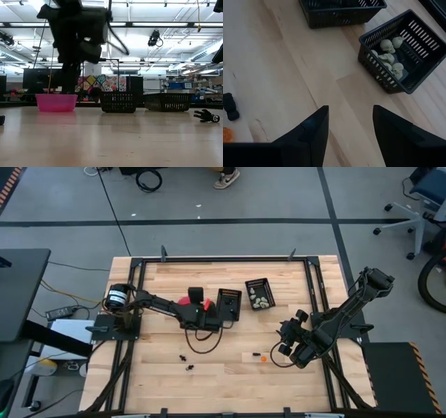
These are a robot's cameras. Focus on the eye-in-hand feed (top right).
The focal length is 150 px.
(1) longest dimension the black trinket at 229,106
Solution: 3.6 centimetres
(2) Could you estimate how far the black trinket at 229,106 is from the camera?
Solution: 18.9 centimetres
